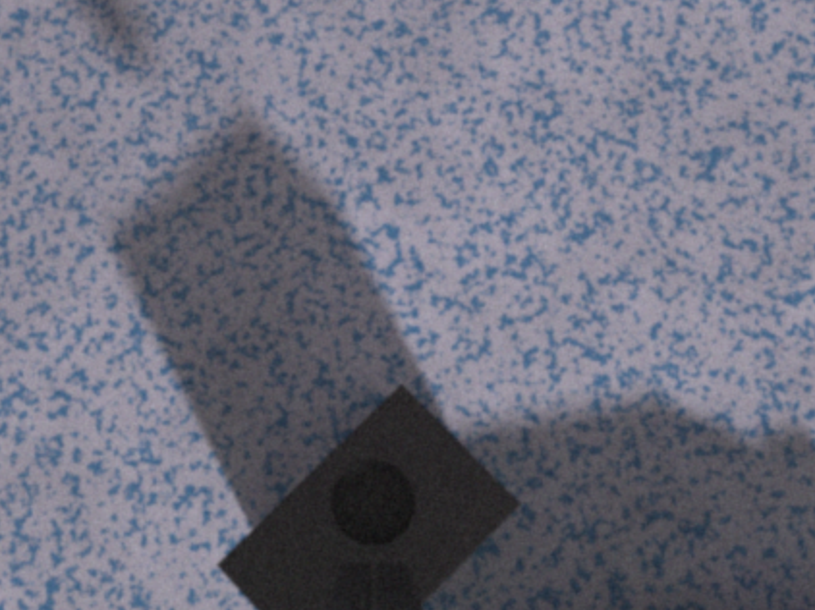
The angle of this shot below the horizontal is 78 degrees.
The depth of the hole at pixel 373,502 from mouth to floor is 1 cm.
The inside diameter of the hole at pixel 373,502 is 2 cm.
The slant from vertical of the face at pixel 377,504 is 90 degrees.
